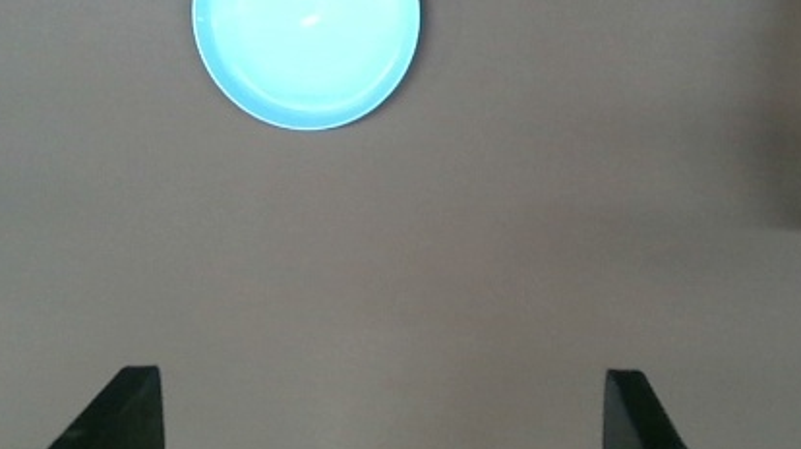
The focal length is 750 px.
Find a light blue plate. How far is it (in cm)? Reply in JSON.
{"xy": [304, 4], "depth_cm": 61.2}
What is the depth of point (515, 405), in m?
0.659
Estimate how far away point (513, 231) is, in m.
0.635
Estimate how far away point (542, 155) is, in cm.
62.4
